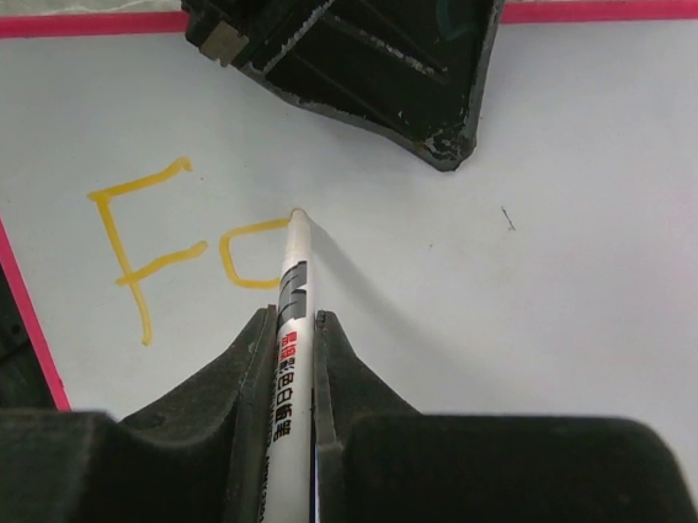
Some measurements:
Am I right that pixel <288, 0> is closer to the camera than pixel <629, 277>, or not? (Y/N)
Y

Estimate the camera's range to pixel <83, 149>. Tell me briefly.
Close to 16.1 cm.

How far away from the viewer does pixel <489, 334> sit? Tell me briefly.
Roughly 21.2 cm from the viewpoint.

